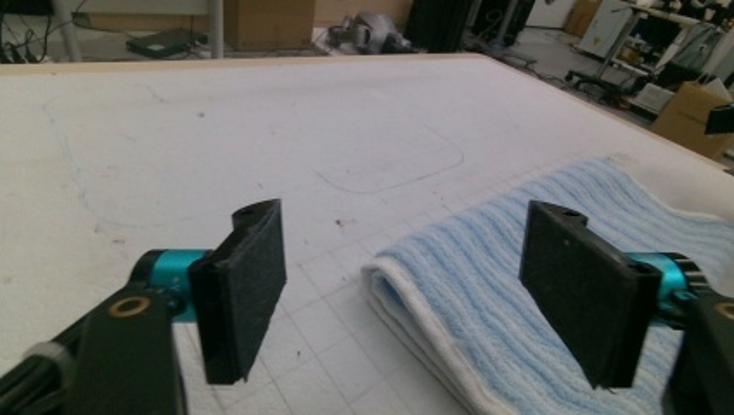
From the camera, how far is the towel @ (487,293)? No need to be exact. around 0.19 metres
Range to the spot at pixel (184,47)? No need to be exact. around 1.97 metres
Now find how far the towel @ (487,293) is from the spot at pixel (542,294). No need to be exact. around 0.09 metres
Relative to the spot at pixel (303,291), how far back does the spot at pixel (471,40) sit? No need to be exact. around 3.14 metres
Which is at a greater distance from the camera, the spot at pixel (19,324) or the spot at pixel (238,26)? the spot at pixel (238,26)
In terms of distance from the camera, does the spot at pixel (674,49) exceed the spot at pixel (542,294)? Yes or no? yes
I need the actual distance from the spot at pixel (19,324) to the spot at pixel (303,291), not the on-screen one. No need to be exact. around 0.11 metres
